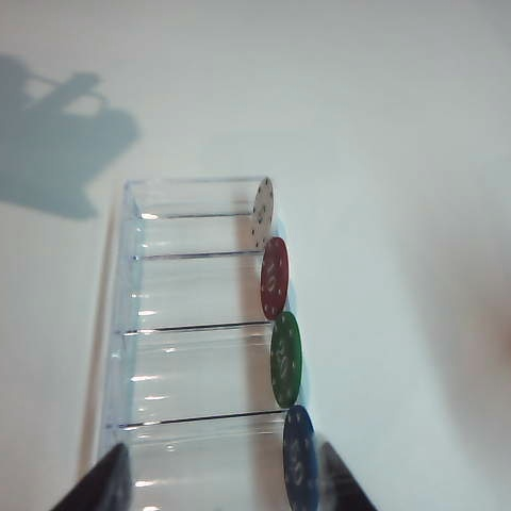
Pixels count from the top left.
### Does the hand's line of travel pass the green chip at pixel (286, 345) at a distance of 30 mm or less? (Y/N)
N

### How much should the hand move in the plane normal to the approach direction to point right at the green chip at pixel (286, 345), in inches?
0.5 in to the right, 1.9 in down

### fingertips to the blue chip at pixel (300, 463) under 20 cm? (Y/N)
Y

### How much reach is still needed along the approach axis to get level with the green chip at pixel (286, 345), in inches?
3.3 in

